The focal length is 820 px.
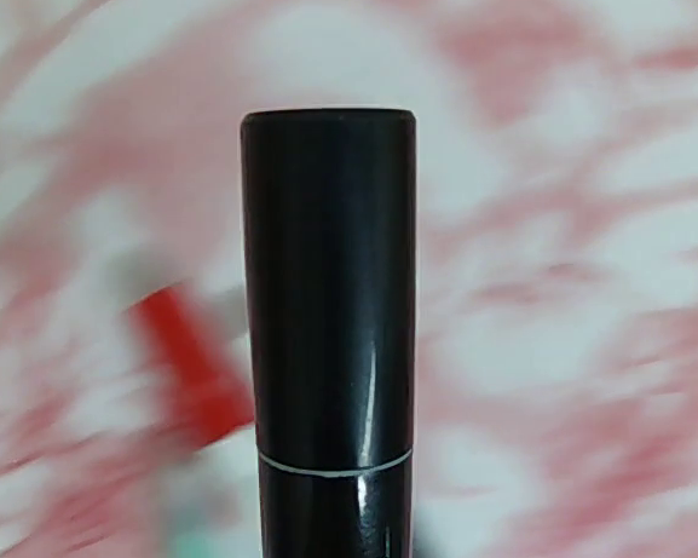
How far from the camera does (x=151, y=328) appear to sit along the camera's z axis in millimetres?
191

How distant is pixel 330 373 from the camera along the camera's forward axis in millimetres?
68

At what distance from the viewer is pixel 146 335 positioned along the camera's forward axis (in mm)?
197

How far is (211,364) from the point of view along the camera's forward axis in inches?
7.46

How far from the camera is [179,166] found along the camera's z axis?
20.3 cm

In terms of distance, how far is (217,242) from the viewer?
20.5 centimetres

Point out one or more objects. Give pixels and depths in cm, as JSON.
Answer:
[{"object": "black pen", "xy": [332, 557], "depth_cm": 7.0}]

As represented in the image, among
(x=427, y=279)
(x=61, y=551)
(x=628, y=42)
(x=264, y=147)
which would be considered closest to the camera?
(x=264, y=147)

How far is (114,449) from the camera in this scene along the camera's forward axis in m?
0.194

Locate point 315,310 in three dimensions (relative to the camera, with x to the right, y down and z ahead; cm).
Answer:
(-0.3, 0.3, 6.7)

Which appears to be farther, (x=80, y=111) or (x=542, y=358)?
(x=542, y=358)

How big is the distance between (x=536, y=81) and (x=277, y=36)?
7.7 cm

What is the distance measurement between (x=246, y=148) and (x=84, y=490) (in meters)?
0.150

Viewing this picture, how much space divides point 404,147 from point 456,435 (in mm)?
161

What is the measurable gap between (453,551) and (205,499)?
0.070m

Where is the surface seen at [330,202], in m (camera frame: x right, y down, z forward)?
(-0.001, -0.006, 0.066)

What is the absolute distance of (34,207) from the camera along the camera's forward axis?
0.193 m

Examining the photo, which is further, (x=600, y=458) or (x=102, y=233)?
(x=600, y=458)
